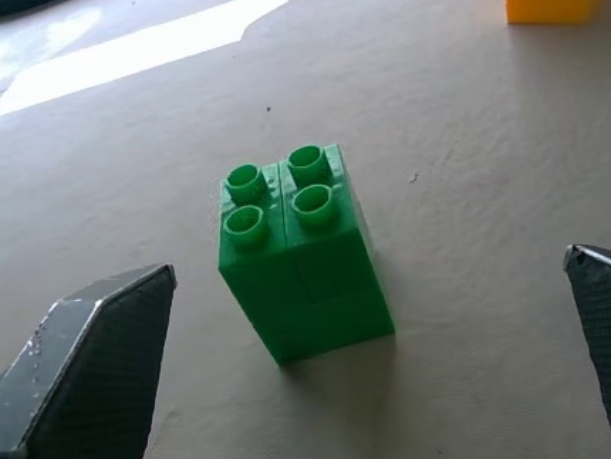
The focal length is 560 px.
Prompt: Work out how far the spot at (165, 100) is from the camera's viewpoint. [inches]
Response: I'd say 10.5 in.

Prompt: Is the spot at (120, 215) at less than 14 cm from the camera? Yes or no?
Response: No.

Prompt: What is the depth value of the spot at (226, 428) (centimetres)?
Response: 13.0 cm or so.

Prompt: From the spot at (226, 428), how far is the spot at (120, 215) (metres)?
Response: My estimate is 0.108 m.

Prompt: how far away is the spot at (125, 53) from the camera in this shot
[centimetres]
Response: About 32.5 cm from the camera.

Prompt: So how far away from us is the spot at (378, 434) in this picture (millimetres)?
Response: The spot at (378, 434) sits about 118 mm away.

